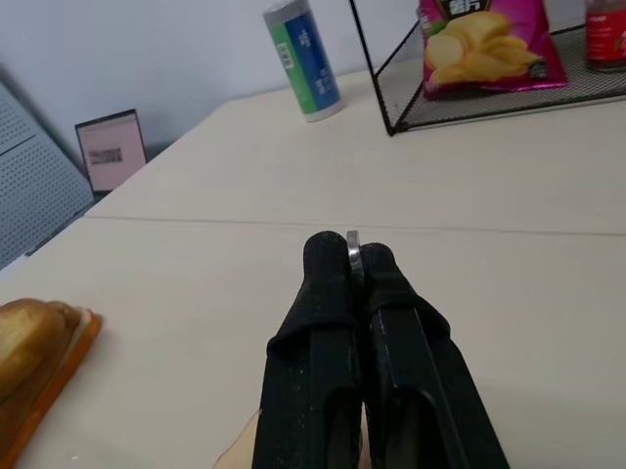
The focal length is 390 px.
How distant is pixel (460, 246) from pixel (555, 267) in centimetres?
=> 5.6
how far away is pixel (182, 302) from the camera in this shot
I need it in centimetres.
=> 32.3
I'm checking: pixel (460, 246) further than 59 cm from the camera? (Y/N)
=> N
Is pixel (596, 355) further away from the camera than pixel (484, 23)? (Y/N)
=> N
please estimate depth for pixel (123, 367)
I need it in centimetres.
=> 28.7
